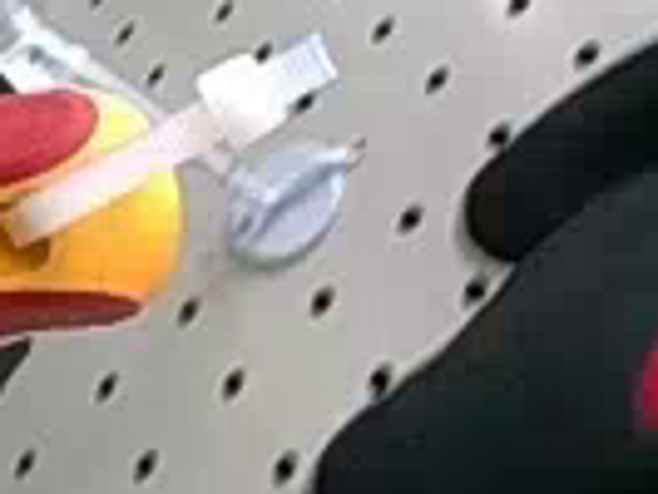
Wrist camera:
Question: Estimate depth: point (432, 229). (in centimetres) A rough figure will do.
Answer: 25 centimetres

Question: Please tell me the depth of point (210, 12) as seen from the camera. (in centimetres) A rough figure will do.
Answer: 34 centimetres

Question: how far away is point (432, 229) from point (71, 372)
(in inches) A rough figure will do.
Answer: 4 inches

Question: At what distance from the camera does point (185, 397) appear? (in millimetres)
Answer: 272 millimetres

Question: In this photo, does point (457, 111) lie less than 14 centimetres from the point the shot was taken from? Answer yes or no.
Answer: No

